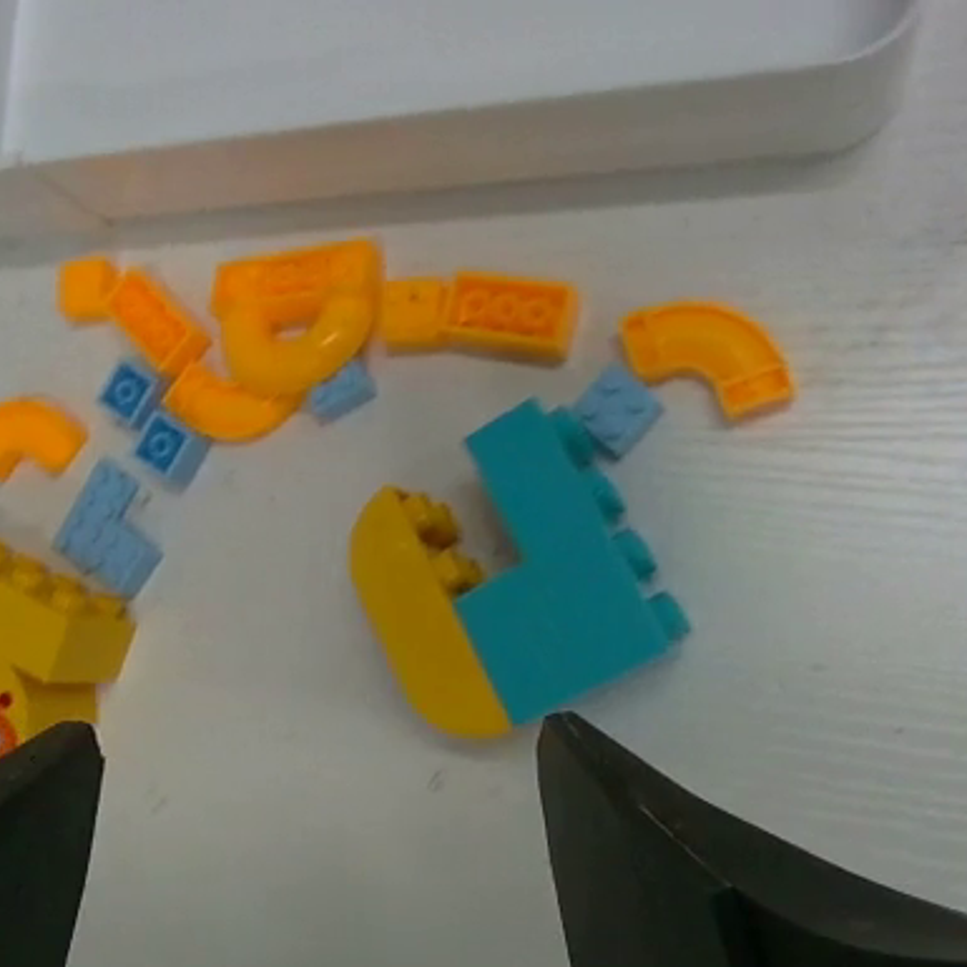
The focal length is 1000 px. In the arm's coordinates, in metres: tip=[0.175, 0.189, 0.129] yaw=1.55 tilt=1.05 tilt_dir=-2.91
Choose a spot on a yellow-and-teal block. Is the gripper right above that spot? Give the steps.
Yellow-and-teal block: pixel (523, 594)
Going straight down, the gripper lands at: (472, 736)
Offset right in the image ≈ 0.013 m
Offset up in the image ≈ 0.031 m
Image right, in the arm's axes = (cos(yaw), sin(yaw)) = (cos(1.55), sin(1.55)) = (0.021, 1.000)
Image up, in the arm's axes = (-sin(yaw), cos(yaw)) = (-1.000, 0.021)
Move = offset right × image right + offset up × image up = 0.013 × (0.021, 1.000) + 0.031 × (-1.000, 0.021) = (-0.031, 0.014) m
Target = tip + move = (0.175, 0.189) + (-0.031, 0.014) = (0.144, 0.203) m
Distance to move = √((-0.031)² + 0.014²) = 0.034 m
Lined up (within 0.02 m)? 0.034 ≥ 0.02, so no
